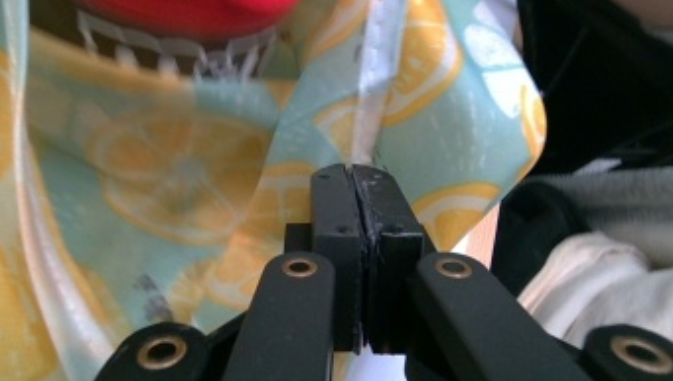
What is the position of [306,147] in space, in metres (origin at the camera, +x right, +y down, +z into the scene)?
(-0.009, -0.013, 0.132)

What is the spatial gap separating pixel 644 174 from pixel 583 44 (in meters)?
0.110

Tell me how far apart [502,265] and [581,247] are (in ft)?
0.182

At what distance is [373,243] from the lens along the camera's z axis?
84mm

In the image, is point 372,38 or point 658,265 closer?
point 372,38

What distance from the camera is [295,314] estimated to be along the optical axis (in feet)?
0.206

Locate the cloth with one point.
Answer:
(184, 174)

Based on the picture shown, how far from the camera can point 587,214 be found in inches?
13.24

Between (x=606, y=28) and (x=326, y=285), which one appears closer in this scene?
(x=326, y=285)

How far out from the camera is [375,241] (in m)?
0.084

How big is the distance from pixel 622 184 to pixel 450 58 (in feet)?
0.811

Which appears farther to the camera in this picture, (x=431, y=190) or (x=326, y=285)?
(x=431, y=190)

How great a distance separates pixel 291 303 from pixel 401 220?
3.2cm

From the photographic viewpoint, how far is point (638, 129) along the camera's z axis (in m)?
0.349

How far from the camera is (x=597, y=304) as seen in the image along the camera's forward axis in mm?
278

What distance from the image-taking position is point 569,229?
327 mm

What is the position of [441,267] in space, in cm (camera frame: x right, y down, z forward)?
(1.8, 1.3, 7.6)

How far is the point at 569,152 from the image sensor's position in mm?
386
